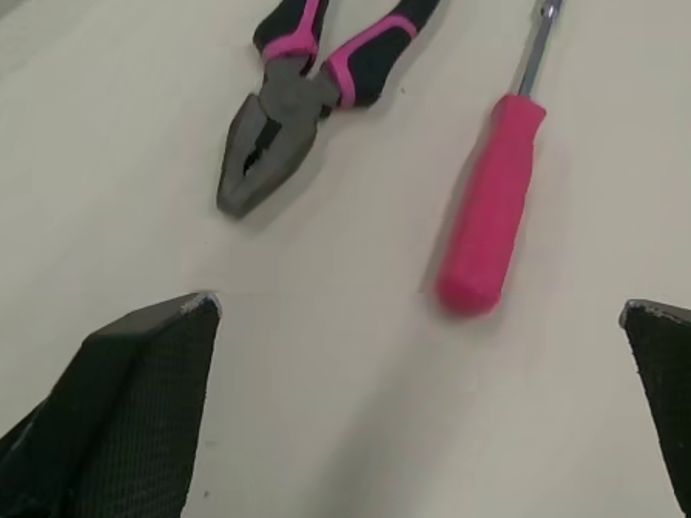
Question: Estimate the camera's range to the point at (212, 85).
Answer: roughly 0.212 m

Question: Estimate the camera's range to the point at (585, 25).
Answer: roughly 0.253 m

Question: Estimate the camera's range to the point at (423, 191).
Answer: roughly 0.213 m

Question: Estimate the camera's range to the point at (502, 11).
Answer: roughly 0.248 m

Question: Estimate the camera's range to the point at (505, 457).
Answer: roughly 0.182 m

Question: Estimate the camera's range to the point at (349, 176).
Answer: roughly 0.210 m

